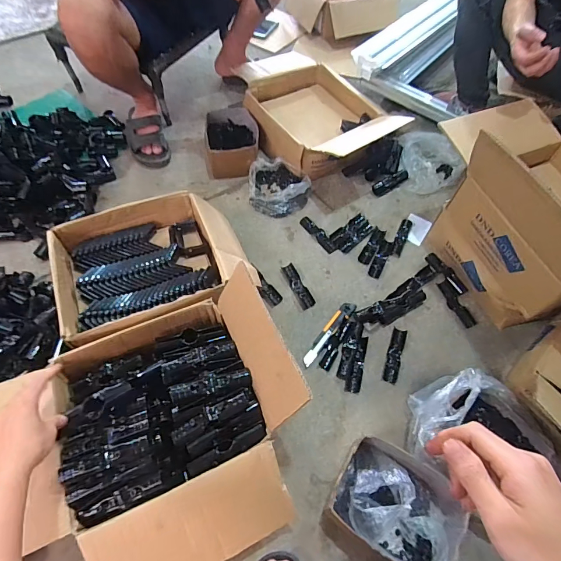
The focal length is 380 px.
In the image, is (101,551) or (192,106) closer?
(101,551)

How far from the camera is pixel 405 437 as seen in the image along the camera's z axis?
0.74 metres

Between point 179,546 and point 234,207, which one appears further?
point 234,207

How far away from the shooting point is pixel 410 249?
39.80 inches

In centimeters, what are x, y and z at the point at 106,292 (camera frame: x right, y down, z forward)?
(-37.5, 2.4, 83.1)

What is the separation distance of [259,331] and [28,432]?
1.092ft

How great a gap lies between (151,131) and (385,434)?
1040 mm

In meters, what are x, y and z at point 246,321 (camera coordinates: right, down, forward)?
(-0.059, 0.071, 0.659)

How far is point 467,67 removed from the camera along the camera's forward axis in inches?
44.36

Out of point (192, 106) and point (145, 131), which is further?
point (192, 106)

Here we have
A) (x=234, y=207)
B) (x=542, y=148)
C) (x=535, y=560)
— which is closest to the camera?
(x=535, y=560)

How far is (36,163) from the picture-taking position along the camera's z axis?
0.98 meters

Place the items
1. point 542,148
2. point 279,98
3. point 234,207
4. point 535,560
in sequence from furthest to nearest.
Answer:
1. point 279,98
2. point 234,207
3. point 542,148
4. point 535,560

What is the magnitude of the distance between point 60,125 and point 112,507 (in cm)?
105.7

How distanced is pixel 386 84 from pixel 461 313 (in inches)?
28.99

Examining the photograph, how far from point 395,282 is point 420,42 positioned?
78.5 centimetres

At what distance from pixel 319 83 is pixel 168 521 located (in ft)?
4.01

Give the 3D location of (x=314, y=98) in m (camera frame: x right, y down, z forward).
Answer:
(0.109, -0.584, 1.194)

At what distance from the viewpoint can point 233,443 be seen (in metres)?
0.63

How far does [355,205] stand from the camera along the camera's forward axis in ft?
3.54

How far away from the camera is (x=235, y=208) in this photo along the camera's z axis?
1060 mm

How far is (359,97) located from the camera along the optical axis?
1.13 meters

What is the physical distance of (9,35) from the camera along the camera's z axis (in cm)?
149.8
